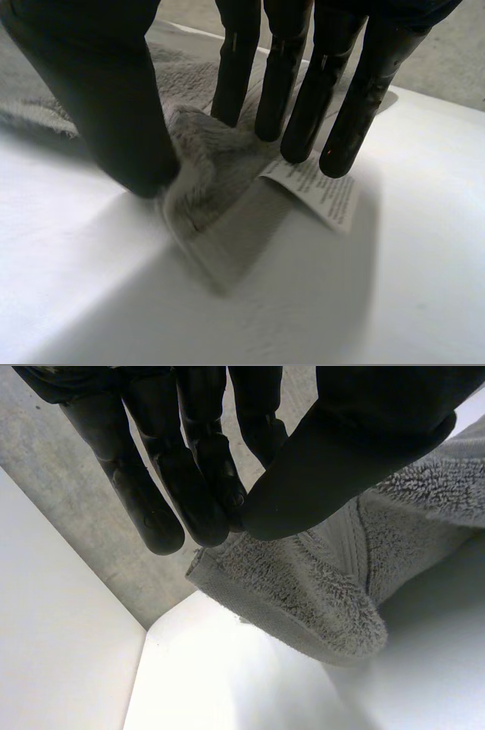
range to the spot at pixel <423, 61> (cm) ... 50
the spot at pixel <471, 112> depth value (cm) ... 47
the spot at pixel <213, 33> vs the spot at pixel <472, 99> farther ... spot at pixel <213, 33>
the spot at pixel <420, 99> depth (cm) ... 48
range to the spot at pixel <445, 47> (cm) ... 48
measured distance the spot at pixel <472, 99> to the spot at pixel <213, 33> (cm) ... 51
